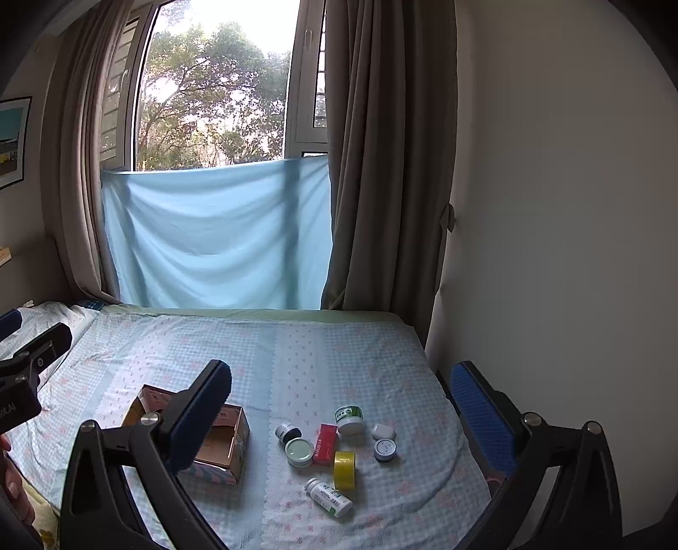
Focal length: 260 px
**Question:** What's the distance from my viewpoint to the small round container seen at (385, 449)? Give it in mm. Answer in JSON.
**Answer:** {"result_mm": 522}

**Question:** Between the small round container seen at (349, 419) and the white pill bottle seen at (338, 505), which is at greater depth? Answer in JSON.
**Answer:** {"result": "small round container"}

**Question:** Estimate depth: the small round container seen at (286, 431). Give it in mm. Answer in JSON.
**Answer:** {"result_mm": 546}

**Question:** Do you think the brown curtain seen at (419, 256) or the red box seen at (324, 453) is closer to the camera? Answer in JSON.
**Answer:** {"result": "red box"}

